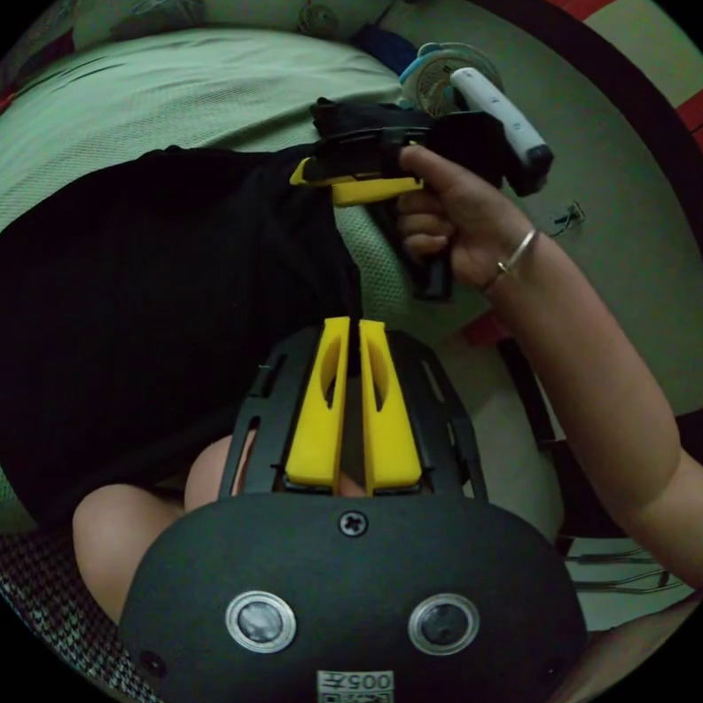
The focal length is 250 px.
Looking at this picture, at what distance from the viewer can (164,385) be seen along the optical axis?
10.73 inches

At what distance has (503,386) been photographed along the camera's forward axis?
171.0 cm

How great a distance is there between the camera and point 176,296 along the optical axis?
11.34 inches

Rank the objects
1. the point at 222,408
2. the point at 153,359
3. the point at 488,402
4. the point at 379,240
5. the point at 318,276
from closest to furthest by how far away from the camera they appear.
the point at 153,359
the point at 222,408
the point at 318,276
the point at 379,240
the point at 488,402

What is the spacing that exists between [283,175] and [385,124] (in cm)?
31.8

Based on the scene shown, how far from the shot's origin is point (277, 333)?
0.346 metres

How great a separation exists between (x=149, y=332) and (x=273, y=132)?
0.518 meters

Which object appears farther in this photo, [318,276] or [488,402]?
[488,402]

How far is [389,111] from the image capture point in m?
0.485

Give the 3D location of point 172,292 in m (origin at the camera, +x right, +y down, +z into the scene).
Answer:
(-0.247, -0.076, 0.286)

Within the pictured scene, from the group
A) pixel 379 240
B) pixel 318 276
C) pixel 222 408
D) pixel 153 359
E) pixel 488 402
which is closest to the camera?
pixel 153 359

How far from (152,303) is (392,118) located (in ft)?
2.294

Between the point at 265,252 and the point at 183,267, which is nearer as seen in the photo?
the point at 183,267

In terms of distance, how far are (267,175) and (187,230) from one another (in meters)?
0.184

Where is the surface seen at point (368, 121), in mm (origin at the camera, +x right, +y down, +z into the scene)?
(36, -542, 436)

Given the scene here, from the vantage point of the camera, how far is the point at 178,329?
285 millimetres

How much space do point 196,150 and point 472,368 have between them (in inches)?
69.72

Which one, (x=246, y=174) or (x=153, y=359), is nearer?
(x=153, y=359)

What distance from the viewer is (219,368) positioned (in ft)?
1.011

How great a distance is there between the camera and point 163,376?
0.893 ft

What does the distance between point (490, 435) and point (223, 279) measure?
182.2cm

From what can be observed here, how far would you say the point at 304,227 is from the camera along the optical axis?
0.384 metres

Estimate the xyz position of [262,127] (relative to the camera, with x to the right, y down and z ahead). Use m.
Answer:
(-0.213, -0.514, 0.411)
